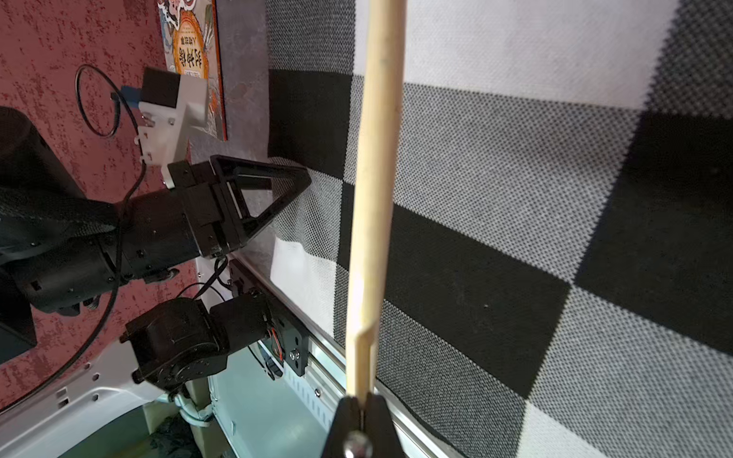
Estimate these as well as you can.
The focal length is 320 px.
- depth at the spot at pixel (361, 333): 0.11 metres.
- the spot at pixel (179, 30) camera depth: 0.44 metres.
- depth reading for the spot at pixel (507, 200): 0.17 metres.
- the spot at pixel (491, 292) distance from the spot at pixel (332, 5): 0.21 metres.
